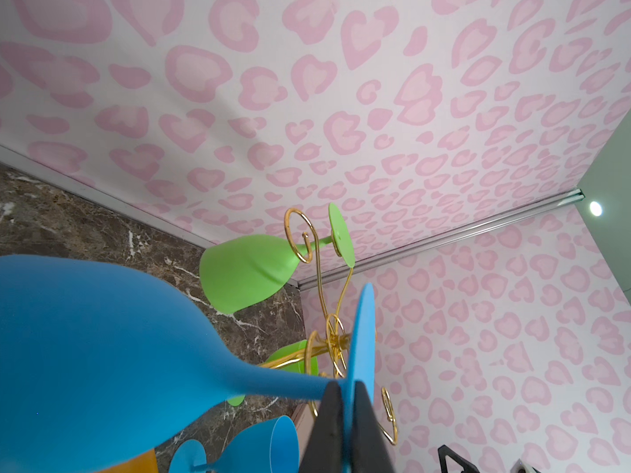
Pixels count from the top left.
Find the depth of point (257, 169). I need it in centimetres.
I'd say 53 cm.
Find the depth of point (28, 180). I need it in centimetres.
I'd say 40 cm.
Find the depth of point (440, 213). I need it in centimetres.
I'd say 83 cm.
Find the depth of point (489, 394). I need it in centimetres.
I'd say 81 cm.
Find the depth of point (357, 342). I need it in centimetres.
I'd say 10 cm.
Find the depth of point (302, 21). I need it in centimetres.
I'd say 32 cm.
